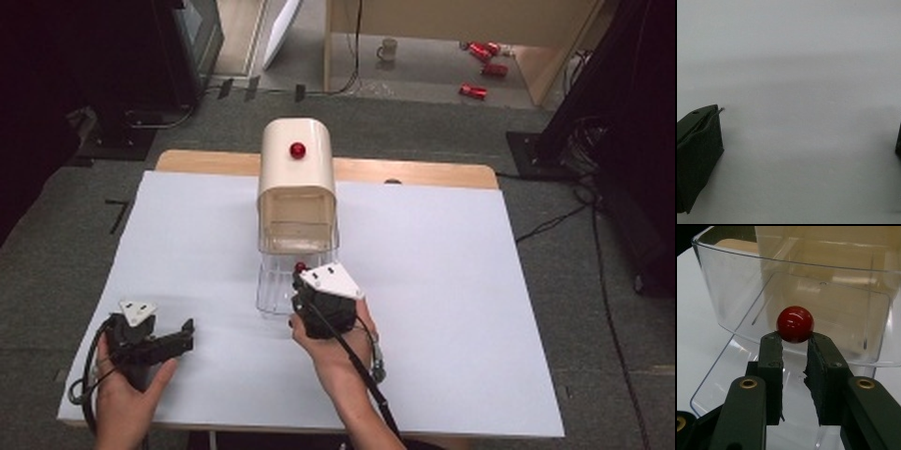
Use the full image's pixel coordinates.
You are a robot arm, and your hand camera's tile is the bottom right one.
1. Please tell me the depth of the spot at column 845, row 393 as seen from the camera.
Depth: 0.08 meters.
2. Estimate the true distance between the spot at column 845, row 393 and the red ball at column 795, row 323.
It comes to 0.04 meters.
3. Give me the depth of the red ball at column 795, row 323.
0.11 meters.
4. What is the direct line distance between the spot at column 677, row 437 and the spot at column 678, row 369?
Looks like 0.23 meters.
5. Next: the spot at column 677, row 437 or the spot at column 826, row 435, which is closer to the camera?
The spot at column 677, row 437 is nearer.
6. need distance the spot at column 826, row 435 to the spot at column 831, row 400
My estimate is 0.14 meters.
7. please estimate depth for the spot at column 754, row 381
About 0.07 meters from the camera.
